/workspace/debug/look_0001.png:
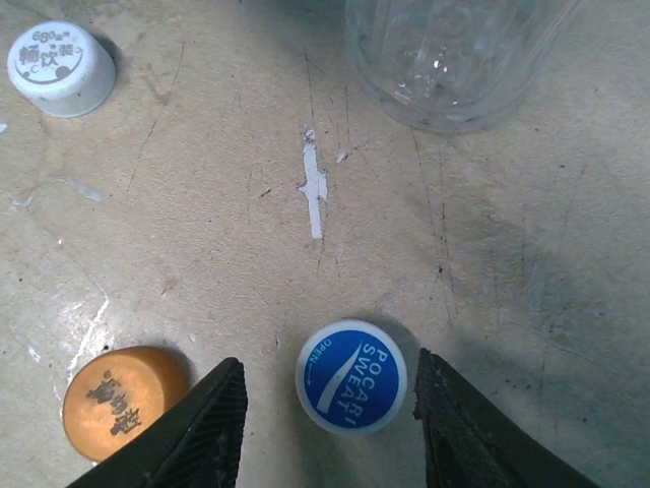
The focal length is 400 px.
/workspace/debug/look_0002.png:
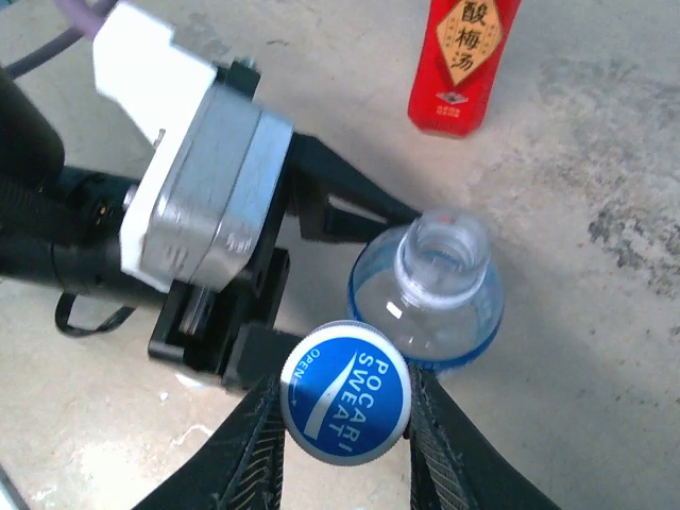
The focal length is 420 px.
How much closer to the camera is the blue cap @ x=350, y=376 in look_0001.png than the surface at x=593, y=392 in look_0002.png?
15.4 cm
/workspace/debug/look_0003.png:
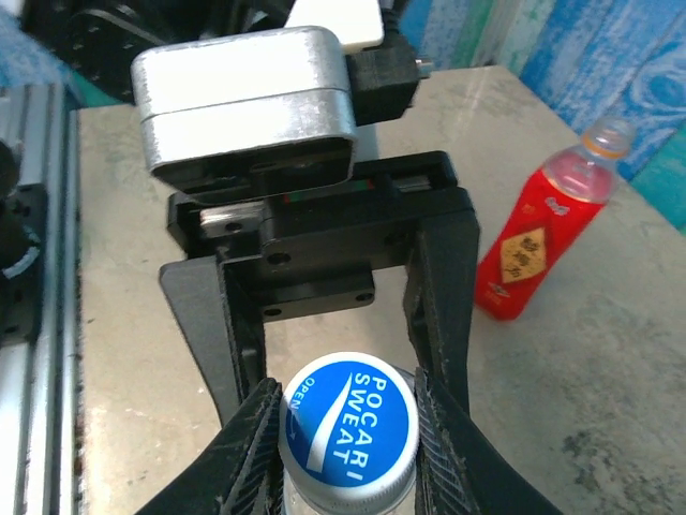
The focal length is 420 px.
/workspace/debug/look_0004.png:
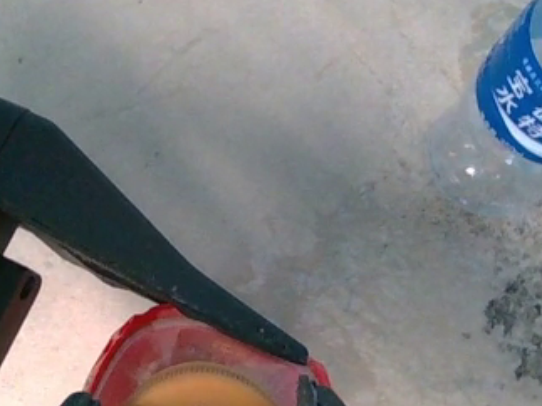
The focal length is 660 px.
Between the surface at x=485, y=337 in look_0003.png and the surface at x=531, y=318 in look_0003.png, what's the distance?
6.1 cm
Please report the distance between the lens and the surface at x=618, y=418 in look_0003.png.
38.5 cm
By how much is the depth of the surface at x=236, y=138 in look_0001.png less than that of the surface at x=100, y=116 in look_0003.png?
43.3 cm
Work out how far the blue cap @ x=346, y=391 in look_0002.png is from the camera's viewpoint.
8.6 cm
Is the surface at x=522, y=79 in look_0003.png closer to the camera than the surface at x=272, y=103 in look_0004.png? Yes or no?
no
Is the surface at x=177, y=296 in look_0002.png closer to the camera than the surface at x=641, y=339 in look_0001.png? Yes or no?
no
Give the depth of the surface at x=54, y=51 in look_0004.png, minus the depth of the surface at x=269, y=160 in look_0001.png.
22.6 cm
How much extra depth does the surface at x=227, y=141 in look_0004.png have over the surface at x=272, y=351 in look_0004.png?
20.9 cm
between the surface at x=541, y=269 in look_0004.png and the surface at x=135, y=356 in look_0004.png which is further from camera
the surface at x=541, y=269 in look_0004.png
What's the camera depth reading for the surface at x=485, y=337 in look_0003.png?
42.2 cm
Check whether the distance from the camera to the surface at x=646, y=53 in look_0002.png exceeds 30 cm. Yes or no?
yes
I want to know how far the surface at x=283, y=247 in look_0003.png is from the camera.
13.8 cm
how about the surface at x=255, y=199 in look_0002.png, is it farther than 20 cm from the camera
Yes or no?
no
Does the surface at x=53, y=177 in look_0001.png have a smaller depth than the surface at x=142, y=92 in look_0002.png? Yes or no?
no
